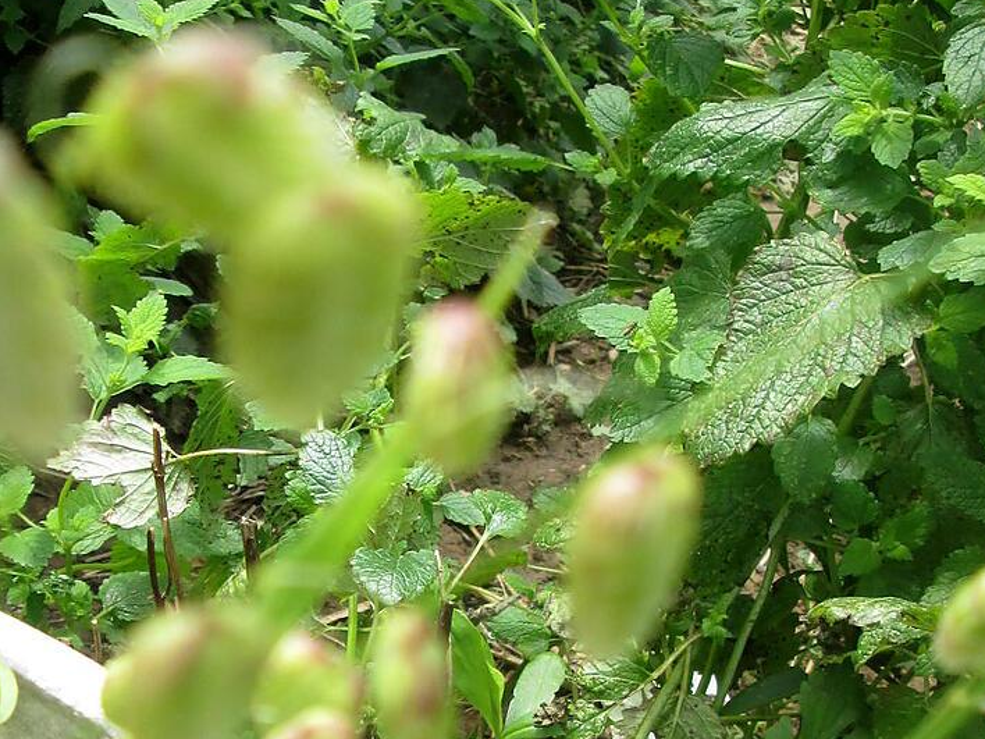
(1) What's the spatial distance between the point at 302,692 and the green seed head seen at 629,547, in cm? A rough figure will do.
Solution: 2 centimetres or so.
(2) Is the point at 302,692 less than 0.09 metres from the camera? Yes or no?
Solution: no
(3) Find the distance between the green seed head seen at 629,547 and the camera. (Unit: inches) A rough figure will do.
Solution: Approximately 5 inches.
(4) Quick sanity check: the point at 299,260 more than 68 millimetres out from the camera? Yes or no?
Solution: yes
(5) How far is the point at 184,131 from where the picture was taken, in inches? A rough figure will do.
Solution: That's 4 inches.
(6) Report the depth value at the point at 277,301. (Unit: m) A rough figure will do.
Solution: 0.11 metres, roughly.
